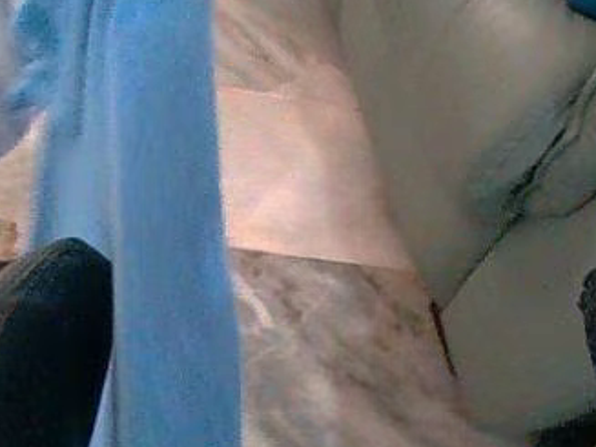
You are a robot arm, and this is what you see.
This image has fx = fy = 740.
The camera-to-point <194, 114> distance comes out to 10.5 cm.
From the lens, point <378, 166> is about 109.8 cm away.
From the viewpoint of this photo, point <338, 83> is 120.0 cm away.
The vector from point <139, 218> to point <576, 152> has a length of 60.2 cm.
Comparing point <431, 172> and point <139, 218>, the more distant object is point <431, 172>.
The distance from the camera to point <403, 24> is 89.2 cm.
